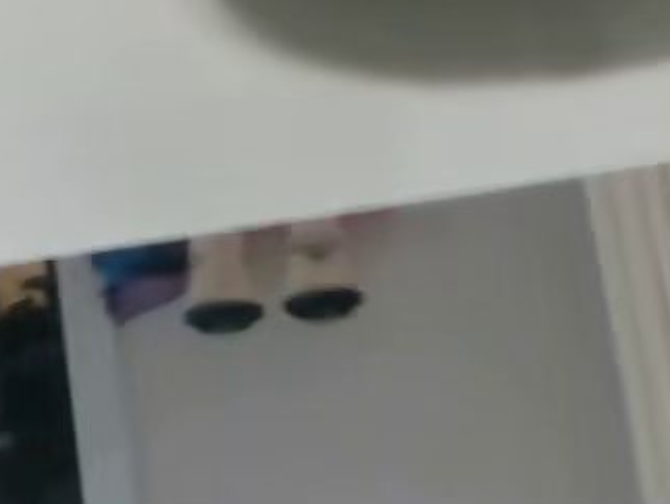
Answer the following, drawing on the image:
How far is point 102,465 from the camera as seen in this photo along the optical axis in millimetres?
1320

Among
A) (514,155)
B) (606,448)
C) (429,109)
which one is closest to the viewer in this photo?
(429,109)

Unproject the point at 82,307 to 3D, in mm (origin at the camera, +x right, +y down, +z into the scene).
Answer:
(-267, 58, 1334)

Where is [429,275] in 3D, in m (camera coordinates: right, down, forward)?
(0.097, 0.025, 1.319)

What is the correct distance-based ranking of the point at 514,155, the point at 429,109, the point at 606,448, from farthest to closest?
1. the point at 606,448
2. the point at 514,155
3. the point at 429,109

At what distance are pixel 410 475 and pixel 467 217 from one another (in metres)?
0.272

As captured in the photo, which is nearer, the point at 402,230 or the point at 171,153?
the point at 171,153

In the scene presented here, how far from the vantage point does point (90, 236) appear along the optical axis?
1.656ft

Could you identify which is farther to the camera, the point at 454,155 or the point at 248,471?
the point at 248,471

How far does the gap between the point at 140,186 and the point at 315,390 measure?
34.00 inches

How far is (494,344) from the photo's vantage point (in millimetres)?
1309

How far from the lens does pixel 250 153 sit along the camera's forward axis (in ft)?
1.478

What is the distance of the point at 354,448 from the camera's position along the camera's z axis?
1303 millimetres

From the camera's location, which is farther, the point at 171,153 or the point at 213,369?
the point at 213,369

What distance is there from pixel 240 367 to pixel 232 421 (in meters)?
0.057

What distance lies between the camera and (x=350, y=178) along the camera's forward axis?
48.7cm

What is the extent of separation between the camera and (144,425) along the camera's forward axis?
132.0cm

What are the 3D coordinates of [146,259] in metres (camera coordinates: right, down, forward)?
(-0.194, 0.007, 1.309)

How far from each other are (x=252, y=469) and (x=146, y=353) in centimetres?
16.6

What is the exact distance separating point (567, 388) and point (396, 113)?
3.001ft

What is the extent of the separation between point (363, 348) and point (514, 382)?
158 millimetres

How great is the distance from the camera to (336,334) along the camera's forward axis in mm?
1316

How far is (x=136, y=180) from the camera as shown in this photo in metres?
0.457
